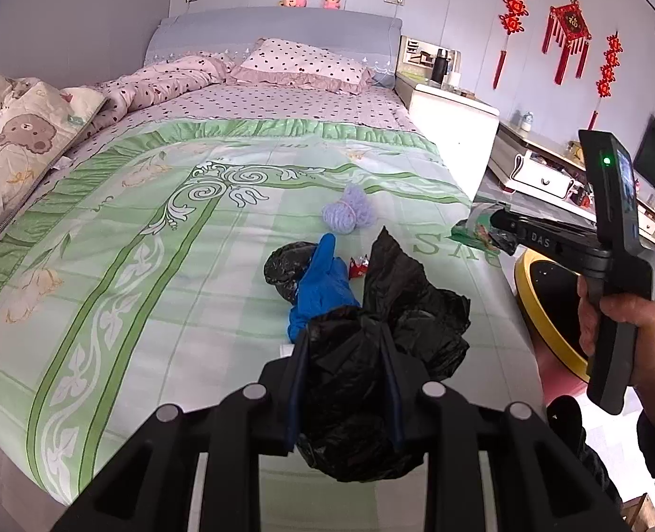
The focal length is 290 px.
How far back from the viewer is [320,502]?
156 mm

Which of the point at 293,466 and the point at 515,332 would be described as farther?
the point at 515,332

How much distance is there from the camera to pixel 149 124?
0.742 metres

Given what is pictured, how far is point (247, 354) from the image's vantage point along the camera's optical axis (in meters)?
0.251

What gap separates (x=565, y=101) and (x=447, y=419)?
318.3 cm

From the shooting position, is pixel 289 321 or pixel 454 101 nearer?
pixel 289 321

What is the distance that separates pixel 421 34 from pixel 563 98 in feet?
4.911

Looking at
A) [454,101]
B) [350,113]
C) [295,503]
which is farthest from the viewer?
[454,101]

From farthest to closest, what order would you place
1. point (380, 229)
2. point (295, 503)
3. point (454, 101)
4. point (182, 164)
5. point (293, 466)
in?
point (454, 101), point (182, 164), point (380, 229), point (293, 466), point (295, 503)

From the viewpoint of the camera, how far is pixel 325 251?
0.285 metres

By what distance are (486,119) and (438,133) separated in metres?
0.266

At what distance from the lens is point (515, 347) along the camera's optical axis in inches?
10.77

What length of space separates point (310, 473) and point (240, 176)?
1.611 feet

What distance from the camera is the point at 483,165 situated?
4.116 ft

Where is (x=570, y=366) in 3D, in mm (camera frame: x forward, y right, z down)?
(236, 282, 120)

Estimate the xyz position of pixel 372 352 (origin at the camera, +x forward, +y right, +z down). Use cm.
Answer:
(10.2, 1.6, 3.1)

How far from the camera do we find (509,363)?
258 mm

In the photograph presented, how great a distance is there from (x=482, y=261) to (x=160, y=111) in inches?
46.54

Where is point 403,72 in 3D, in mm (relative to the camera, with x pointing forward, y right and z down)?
(1646, 515, -1349)

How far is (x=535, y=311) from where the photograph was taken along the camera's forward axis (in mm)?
287

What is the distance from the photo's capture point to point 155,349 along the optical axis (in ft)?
0.773

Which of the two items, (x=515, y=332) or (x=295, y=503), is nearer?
(x=295, y=503)

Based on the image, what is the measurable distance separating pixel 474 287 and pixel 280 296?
0.239m
